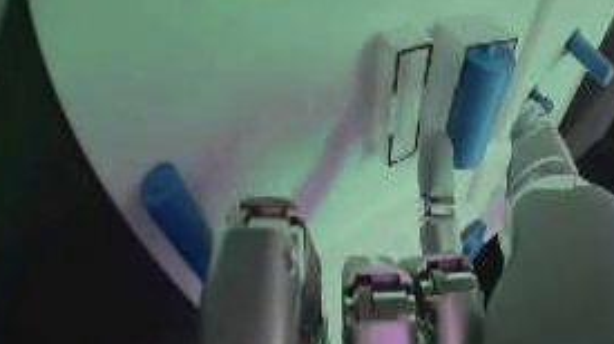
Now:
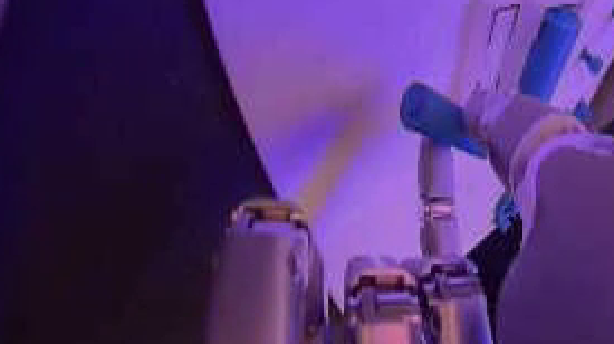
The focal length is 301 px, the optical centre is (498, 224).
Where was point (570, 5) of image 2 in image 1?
[502, 42]
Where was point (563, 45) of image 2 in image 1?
[495, 89]
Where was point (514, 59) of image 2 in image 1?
[434, 106]
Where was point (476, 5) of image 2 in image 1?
[379, 45]
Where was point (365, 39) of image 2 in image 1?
[236, 95]
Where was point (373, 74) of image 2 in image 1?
[255, 134]
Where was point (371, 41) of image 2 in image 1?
[245, 97]
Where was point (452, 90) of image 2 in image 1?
[362, 144]
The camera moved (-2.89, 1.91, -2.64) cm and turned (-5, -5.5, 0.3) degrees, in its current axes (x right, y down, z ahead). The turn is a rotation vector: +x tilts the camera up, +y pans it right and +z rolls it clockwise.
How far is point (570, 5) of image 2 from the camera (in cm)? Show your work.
Same point in image 1: (502, 42)
Lens distortion: too large to triangulate
Estimated depth ≈ 16.5 cm
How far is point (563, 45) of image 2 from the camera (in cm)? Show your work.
Same point in image 1: (495, 89)
Lens distortion: too large to triangulate
Estimated depth ≈ 16.7 cm
